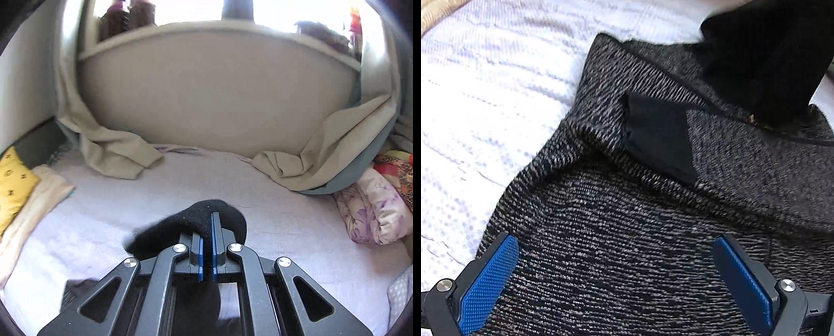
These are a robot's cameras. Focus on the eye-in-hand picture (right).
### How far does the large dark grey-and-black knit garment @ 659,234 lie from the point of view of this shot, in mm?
185 millimetres

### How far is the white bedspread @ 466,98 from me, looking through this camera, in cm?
20.7 centimetres

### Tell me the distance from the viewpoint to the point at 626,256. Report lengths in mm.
171 millimetres

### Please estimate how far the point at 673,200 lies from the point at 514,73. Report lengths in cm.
22.5 centimetres

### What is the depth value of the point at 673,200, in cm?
20.0 centimetres

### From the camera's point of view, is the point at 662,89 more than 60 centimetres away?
No

